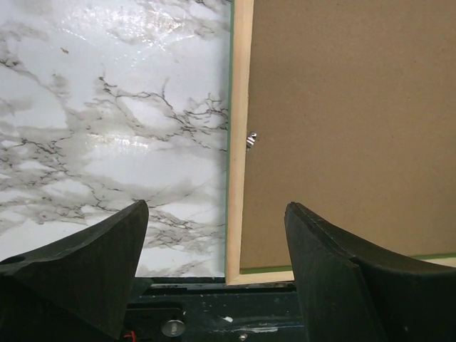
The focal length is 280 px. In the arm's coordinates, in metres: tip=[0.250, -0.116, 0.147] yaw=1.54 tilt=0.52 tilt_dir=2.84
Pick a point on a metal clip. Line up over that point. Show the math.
Metal clip: pixel (252, 135)
Going straight down, the gripper lands at: (202, 143)
Offset right in the picture ≈ 0.050 m
Offset up in the picture ≈ 0.007 m
Picture right, in the arm's axes = (cos(yaw), sin(yaw)) = (cos(1.54), sin(1.54)) = (0.031, 1.000)
Picture up, in the arm's axes = (-sin(yaw), cos(yaw)) = (-1.000, 0.031)
Move = offset right × picture right + offset up × picture up = 0.050 × (0.031, 1.000) + 0.007 × (-1.000, 0.031) = (-0.005, 0.050) m
New position = tip + move = (0.250, -0.116) + (-0.005, 0.050) = (0.245, -0.066) m
Length of the move = √((-0.005)² + 0.050²) = 0.050 m
Lined up before moving (within 0.02 m)? 0.050 ≥ 0.02, so no
